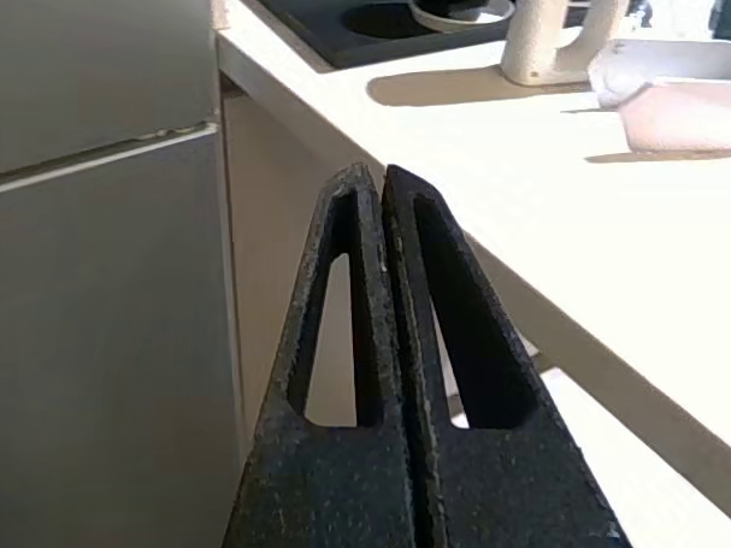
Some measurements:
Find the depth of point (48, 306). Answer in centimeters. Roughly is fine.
73 cm
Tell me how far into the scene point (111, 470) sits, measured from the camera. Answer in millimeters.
899 mm
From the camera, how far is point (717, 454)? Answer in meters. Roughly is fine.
0.40 m
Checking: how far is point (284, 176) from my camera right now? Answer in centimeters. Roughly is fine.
89 cm
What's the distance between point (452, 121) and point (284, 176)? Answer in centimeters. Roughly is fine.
31 cm
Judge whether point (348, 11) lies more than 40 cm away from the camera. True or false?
True
